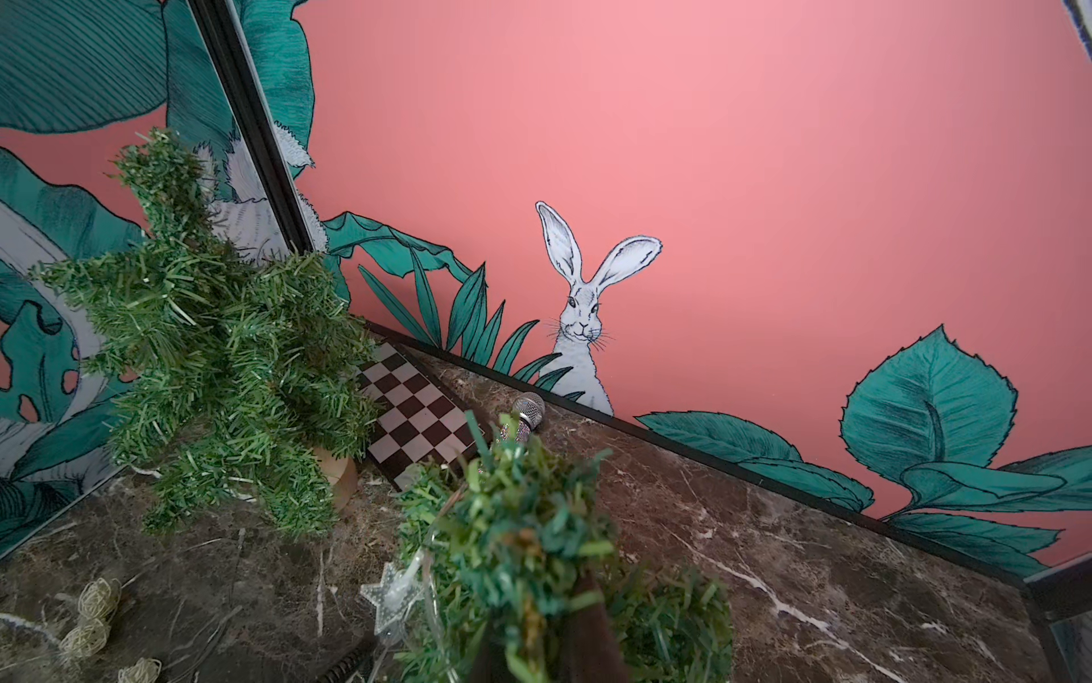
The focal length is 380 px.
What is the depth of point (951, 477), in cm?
47.5
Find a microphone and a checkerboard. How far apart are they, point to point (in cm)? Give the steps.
Microphone: at (532, 406), depth ≈ 57.0 cm
Checkerboard: at (422, 430), depth ≈ 54.7 cm
Difference across the image ≈ 15.9 cm
Depth difference = 57.0 - 54.7 = 2.3 cm
Distance = √(difference across the image² + depth difference²) = √(15.9² + 2.3²) = 16.1 cm
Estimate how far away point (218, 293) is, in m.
0.314
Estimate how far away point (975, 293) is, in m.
0.368
